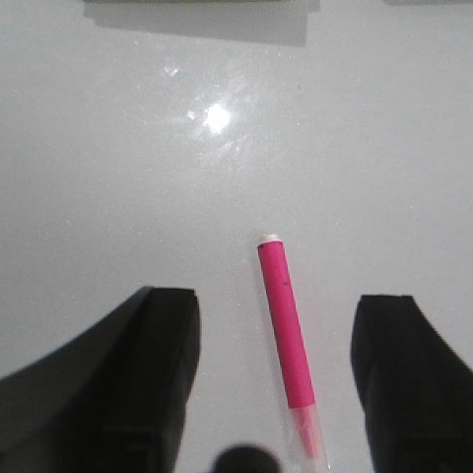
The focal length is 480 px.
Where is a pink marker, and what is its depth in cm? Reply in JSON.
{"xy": [296, 374], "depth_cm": 26.6}
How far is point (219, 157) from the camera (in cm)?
31.5
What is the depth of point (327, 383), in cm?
27.9
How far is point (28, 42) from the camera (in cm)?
33.7
